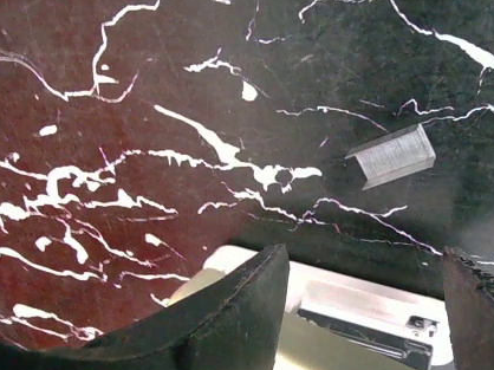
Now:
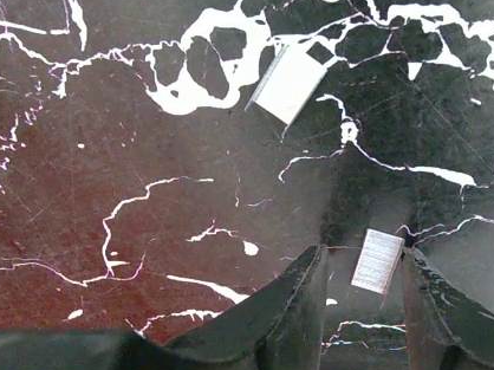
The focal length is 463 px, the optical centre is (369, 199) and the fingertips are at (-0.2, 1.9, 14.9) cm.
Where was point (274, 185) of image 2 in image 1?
[292, 22]
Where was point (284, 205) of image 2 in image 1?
[296, 48]
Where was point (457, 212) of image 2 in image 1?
[471, 96]
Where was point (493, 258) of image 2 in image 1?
[493, 158]
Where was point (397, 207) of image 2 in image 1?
[412, 77]
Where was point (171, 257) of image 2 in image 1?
[164, 84]
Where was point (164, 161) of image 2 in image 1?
out of view
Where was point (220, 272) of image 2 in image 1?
[211, 113]
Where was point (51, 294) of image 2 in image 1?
[27, 102]
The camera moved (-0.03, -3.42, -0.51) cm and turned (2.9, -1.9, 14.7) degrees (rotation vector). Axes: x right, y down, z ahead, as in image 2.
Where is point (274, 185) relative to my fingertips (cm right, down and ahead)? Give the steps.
Match in image 1: (292, 22)
Lens distortion: small
Corrected for the turn = (292, 22) rotated by (-2.9, 1.9, -14.7) degrees = (270, 72)
Parallax in y = 72 - 185 = -113 px
Pixels from centre = 72 - 199 = -127 px
Depth = (focal length * move down - pixels from centre * move ahead) / parallax = (463 * (-3.42) - (-127) * (-0.51)) / (-113) = (-1583.46 - 64.77) / (-113) = -1648.23 / (-113) = 14.6 cm
Right of the camera = (x - centre x) * depth / focal length = (274 - 369) * 14.6 / 463 = -3.0 cm
Down from the camera = (y - centre y) * depth / focal length = (185 - 199) * 14.6 / 463 = -0.4 cm
Offset = (right, down, depth) - fingertips = (-3.0, -0.4, 14.6) - (-0.2, 1.9, 14.9) = (-2.8, -2.3, -0.3) cm
Between the fingers? no
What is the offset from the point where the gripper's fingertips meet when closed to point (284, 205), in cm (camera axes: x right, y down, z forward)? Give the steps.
Match in image 1: (296, 48)
Lens distortion: small
Corrected for the turn = (296, 48) rotated by (-2.9, 1.9, -14.7) degrees = (280, 95)
Parallax in y = 95 - 205 = -110 px
Pixels from centre = 95 - 199 = -104 px
Depth = (focal length * move down - pixels from centre * move ahead) / parallax = (463 * (-3.42) - (-104) * (-0.51)) / (-110) = (-1583.46 - 53.04) / (-110) = -1636.5 / (-110) = 14.9 cm
Right of the camera = (x - centre x) * depth / focal length = (284 - 369) * 14.9 / 463 = -2.7 cm
Down from the camera = (y - centre y) * depth / focal length = (205 - 199) * 14.9 / 463 = 0.2 cm
Offset = (right, down, depth) - fingertips = (-2.7, 0.2, 14.9) - (-0.2, 1.9, 14.9) = (-2.5, -1.7, 0.0) cm
Between the fingers? maybe
